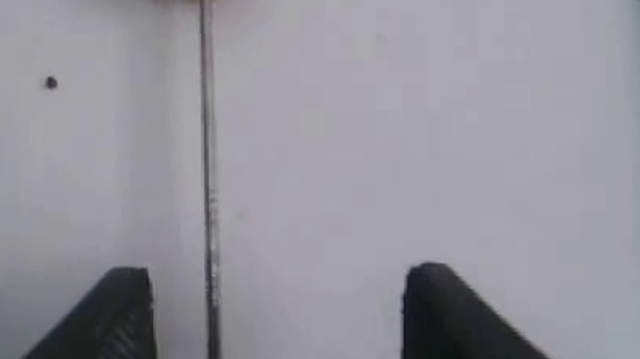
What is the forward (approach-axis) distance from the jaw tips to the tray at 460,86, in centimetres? Approx. 5.6 cm.
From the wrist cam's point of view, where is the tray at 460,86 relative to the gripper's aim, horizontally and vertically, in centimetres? Right 3.9 cm and up 1.9 cm.
